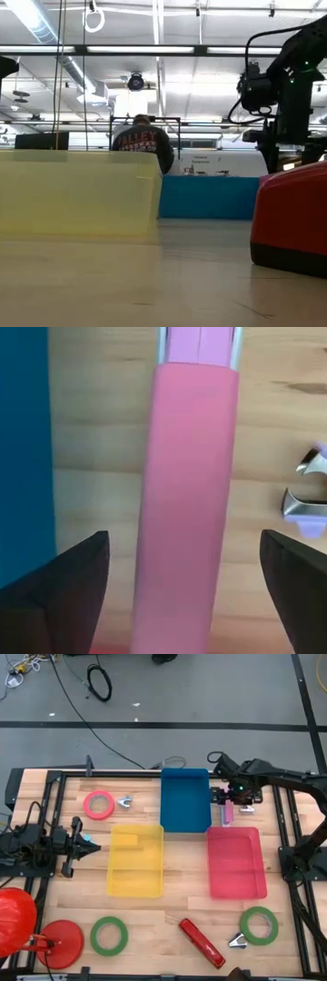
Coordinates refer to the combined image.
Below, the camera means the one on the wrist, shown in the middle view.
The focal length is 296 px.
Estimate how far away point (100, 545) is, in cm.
8.8
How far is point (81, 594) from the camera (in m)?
0.07
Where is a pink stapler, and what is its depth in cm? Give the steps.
Location: (188, 483)
Opposite edges: (143, 486), (228, 495)
Apparent size = sqrt((228 - 143)**2 + (495 - 486)**2) = 85 px
True size ~ 3.4 cm
Depth = focal length * true size / apparent size = 296 * 3.4 / 85 = 11.8 cm
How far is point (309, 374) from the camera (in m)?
0.15
